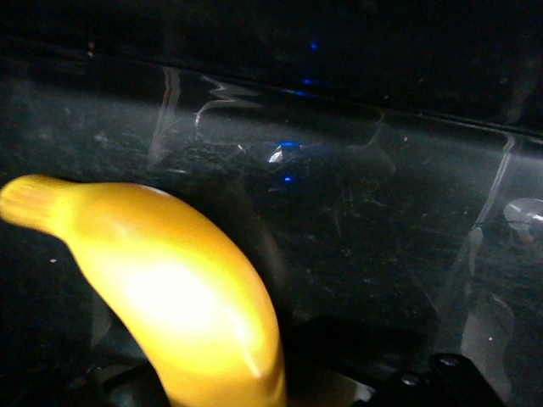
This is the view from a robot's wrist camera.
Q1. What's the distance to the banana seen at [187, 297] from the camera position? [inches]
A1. 3.4 inches

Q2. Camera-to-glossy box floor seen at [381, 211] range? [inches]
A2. 4.4 inches

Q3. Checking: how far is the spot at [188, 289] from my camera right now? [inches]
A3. 3.5 inches

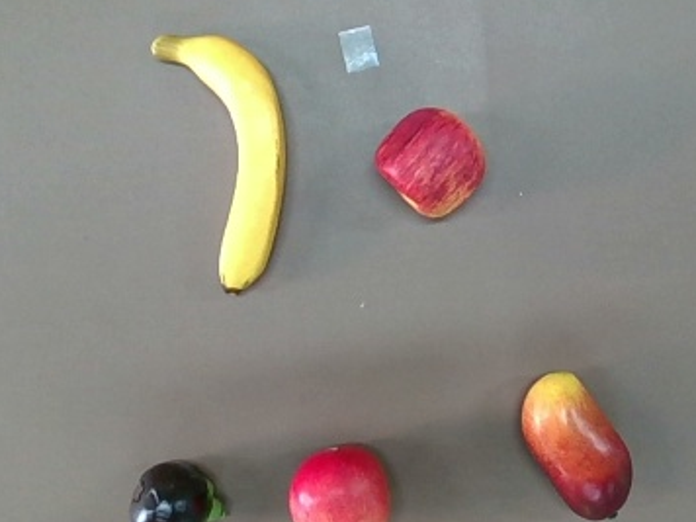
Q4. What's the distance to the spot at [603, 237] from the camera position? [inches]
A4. 22.6 inches

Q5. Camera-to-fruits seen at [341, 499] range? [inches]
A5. 21.6 inches

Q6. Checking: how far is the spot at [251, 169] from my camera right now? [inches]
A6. 21.9 inches

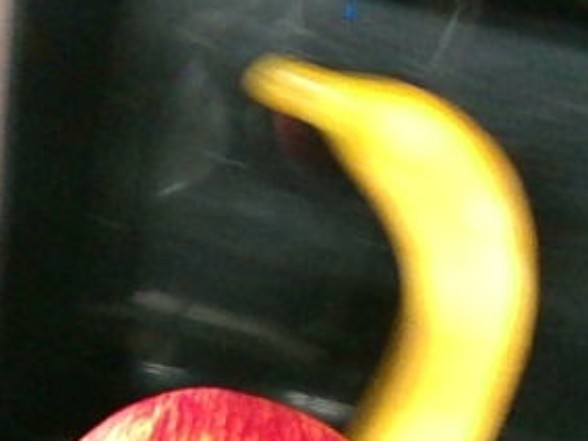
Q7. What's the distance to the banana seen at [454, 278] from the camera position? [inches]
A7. 10.3 inches

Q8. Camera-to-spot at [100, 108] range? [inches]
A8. 11.1 inches

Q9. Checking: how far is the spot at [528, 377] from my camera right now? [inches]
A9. 12.1 inches

